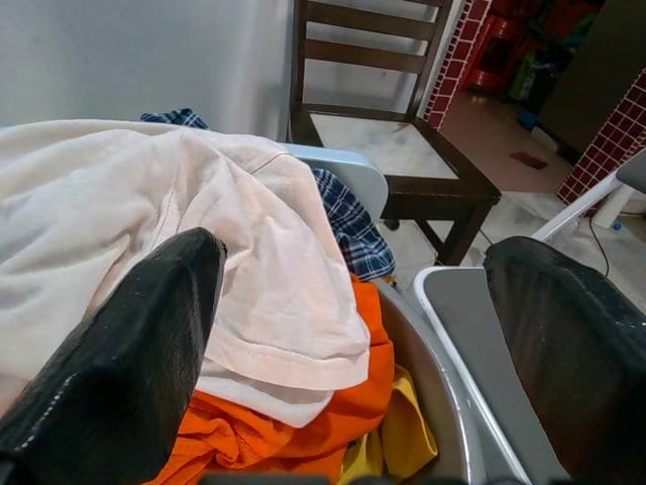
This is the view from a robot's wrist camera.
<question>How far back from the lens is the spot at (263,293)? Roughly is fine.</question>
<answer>7 inches</answer>
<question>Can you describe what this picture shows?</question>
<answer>Two black gripper fingers are held over a pile of white, orange, yellow and plaid fabric, with furniture and a tiled doorway in the background.</answer>
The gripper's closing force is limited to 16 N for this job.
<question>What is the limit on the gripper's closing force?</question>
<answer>16 N</answer>
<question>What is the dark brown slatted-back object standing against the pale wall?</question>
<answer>A wooden chair</answer>
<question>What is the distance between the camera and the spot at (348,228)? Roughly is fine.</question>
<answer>15 inches</answer>
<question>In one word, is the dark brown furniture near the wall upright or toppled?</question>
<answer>Upright</answer>
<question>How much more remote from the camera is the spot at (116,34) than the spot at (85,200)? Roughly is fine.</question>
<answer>30 inches</answer>
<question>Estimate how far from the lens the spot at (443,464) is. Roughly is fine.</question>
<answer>10 inches</answer>
